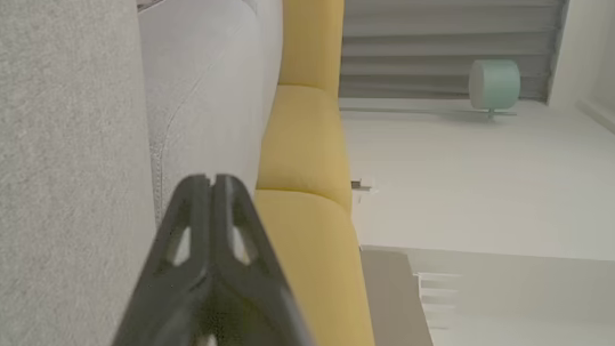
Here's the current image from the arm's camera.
closer one? the surface at (396, 163) / the surface at (318, 299)
The surface at (318, 299)

Which of the surface at (371, 219) and the surface at (506, 79) is the camera farther from?
The surface at (506, 79)

Please compute the straight-line distance between the surface at (371, 219) and the surface at (506, 79). Report lengths in meters. A rough figure will do.
1.4 m

